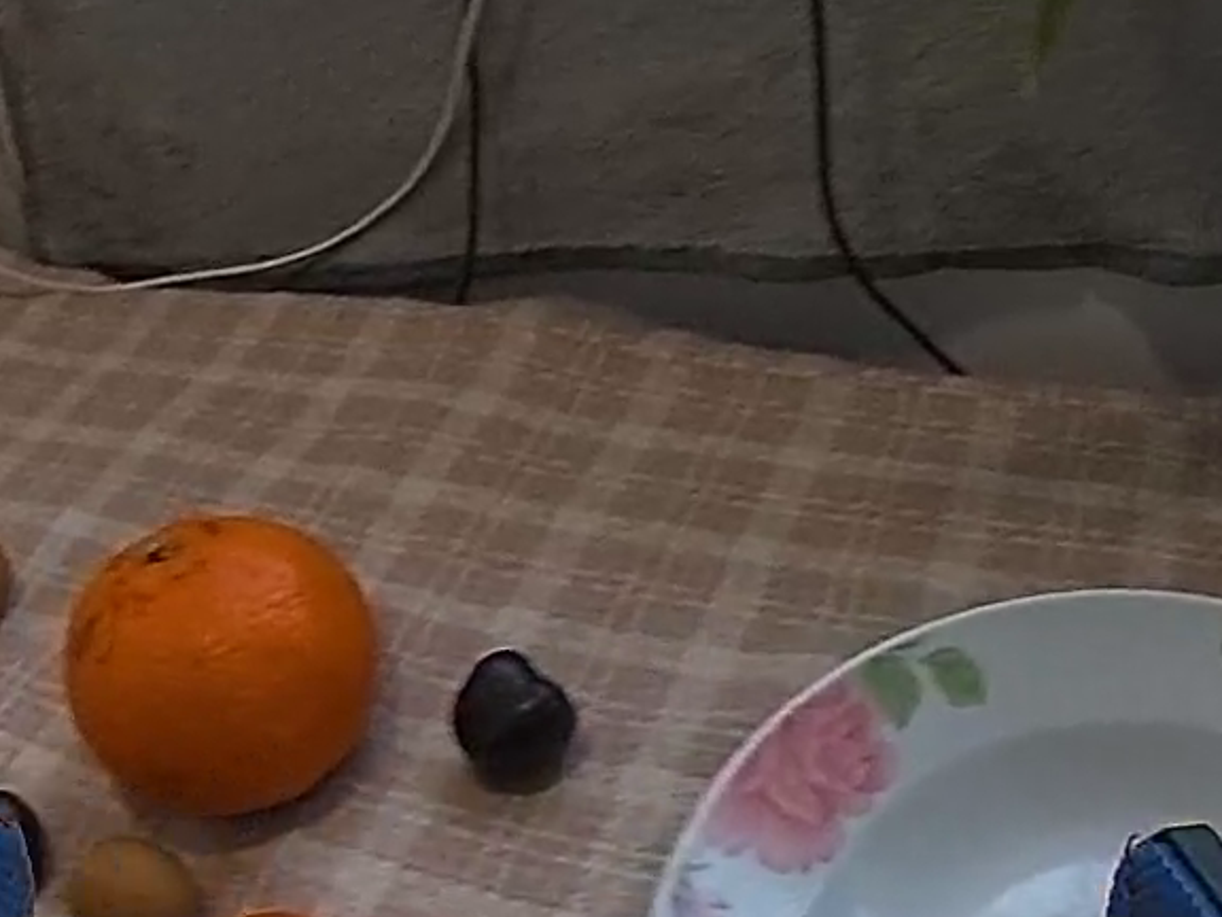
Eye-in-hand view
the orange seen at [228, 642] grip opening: 69 mm
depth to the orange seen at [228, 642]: 264 mm
